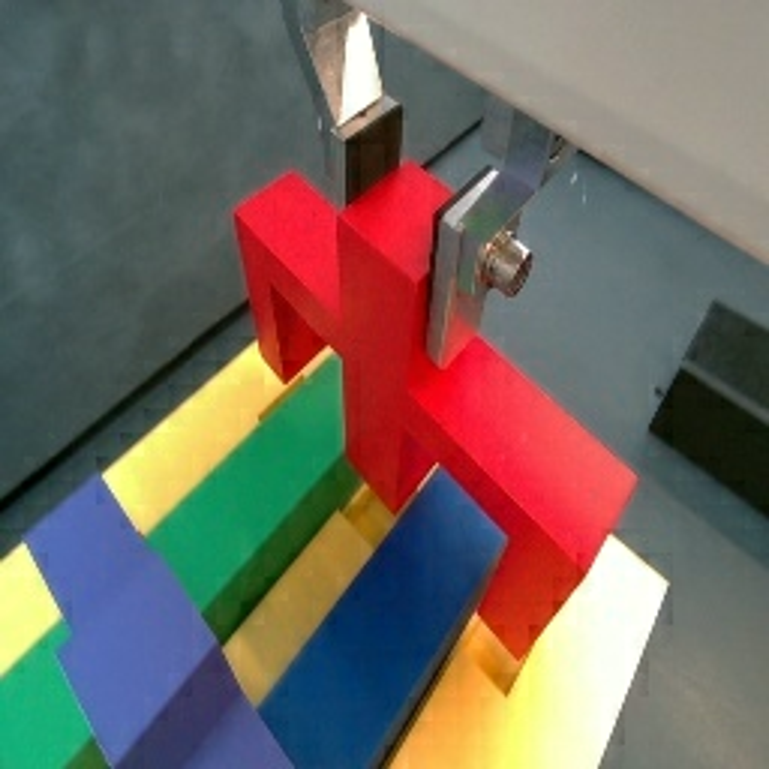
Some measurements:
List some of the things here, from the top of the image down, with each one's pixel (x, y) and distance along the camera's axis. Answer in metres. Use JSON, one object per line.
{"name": "black block", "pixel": [716, 407], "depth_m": 0.280}
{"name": "yellow block", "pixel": [193, 440], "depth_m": 0.248}
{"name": "green block", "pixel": [229, 542], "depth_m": 0.190}
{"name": "blue block", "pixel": [85, 548], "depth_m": 0.171}
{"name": "yellow block", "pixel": [292, 611], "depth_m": 0.203}
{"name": "blue block", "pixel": [355, 686], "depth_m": 0.163}
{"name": "purple block", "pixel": [154, 686], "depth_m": 0.118}
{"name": "yellow block", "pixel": [569, 692], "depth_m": 0.187}

